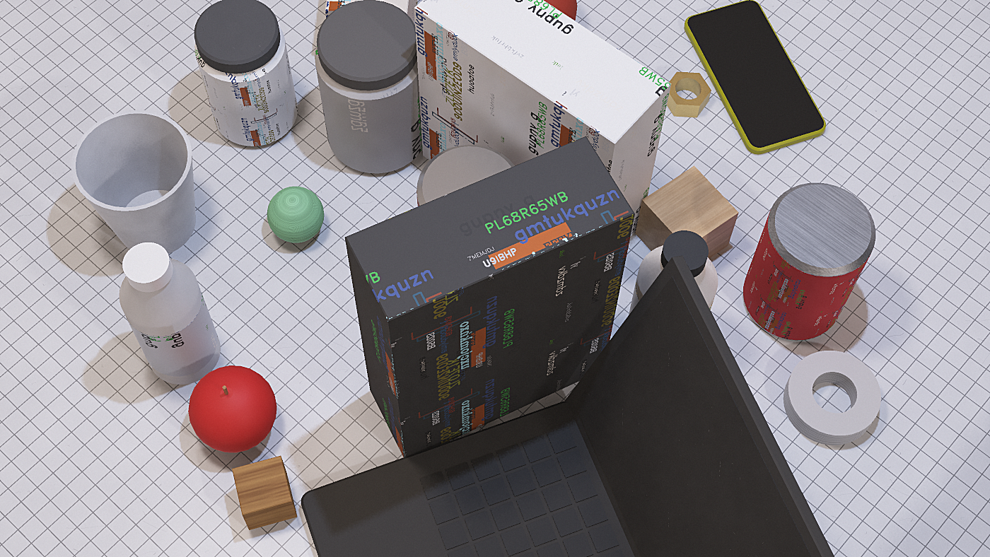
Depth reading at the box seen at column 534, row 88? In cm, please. approx. 92.6 cm
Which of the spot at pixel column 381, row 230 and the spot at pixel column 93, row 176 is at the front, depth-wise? the spot at pixel column 381, row 230
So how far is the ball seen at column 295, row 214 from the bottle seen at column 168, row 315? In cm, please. approx. 14.8 cm
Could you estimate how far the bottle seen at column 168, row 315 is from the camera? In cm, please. approx. 93.9 cm
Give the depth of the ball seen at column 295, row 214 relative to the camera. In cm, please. approx. 104.8 cm
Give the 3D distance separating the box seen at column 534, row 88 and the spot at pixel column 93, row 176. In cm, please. approx. 34.3 cm
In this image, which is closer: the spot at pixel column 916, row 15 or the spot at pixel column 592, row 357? the spot at pixel column 592, row 357
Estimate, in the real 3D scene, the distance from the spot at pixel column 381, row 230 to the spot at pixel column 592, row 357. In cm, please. approx. 23.7 cm
